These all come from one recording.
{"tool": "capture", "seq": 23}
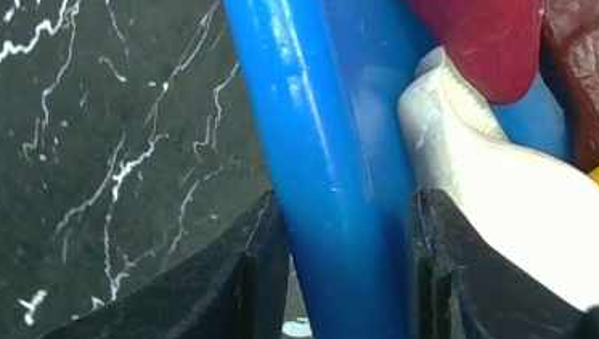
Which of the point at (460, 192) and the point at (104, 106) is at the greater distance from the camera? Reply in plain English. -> The point at (104, 106) lies farther out.
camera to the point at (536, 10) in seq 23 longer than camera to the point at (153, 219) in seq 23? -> No
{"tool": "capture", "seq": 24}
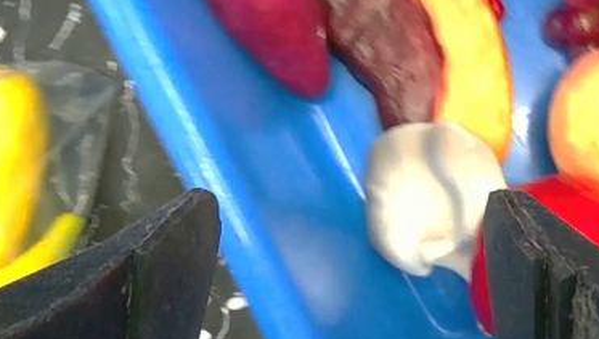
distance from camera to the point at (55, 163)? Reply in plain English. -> Estimated at 38.2 centimeters.
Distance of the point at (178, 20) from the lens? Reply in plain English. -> Its depth is about 26.9 centimeters.
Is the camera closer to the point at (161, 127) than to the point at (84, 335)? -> No
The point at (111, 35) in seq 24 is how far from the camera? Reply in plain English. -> That's 25.1 centimeters.
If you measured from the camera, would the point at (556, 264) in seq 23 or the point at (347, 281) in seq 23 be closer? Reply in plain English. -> The point at (347, 281) in seq 23 is the nearer one.
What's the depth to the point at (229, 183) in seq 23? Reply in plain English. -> The point at (229, 183) in seq 23 sits about 26.9 centimeters away.
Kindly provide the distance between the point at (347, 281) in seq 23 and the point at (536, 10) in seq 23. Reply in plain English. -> Roughly 9.9 centimeters in a straight line.
